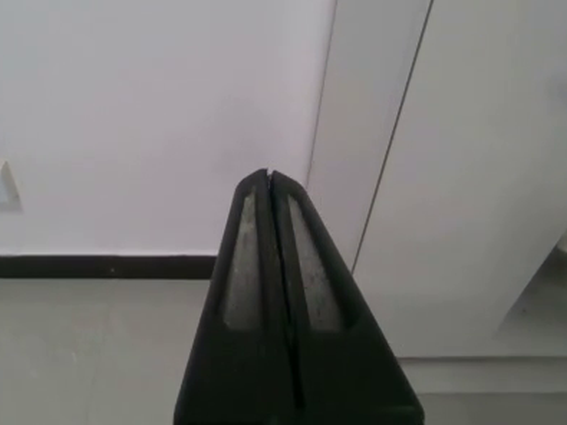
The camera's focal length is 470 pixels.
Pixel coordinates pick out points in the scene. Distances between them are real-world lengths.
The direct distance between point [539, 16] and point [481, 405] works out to 834 mm.
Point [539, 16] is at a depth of 463 mm.
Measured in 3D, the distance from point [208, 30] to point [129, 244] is 538 mm.
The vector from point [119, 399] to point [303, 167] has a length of 603 mm.
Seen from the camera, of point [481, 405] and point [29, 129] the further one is point [481, 405].
